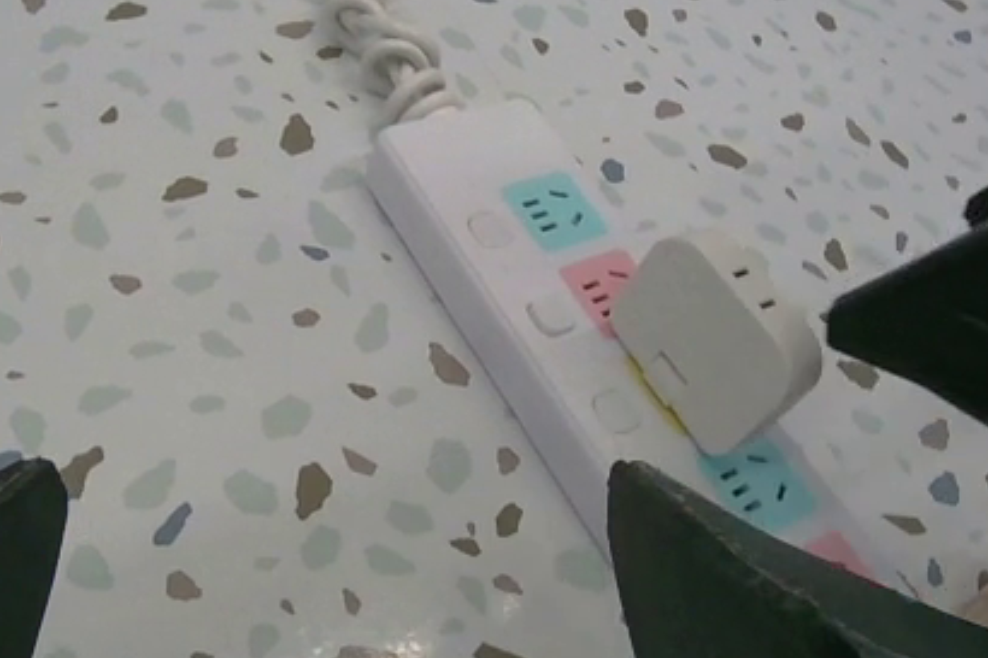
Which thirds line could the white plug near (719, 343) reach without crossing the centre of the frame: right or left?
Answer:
Right
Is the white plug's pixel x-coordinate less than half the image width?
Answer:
No
